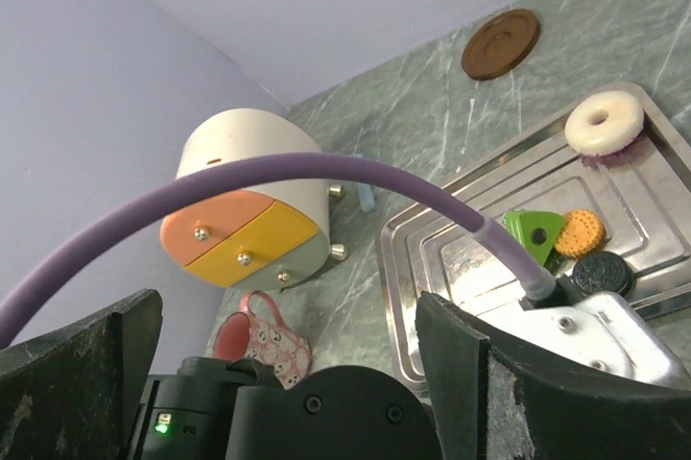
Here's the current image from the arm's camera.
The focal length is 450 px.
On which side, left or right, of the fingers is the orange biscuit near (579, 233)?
right

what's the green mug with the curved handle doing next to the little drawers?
the mug is actually pink, and it's just sitting on the counter near the drawers.

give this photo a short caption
robot gripper over a marbled counter with toy treats

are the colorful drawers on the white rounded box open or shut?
the drawers look shut.

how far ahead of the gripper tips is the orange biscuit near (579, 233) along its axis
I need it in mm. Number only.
214

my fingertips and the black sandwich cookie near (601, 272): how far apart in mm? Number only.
380

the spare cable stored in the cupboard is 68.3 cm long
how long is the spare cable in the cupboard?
68.3 cm

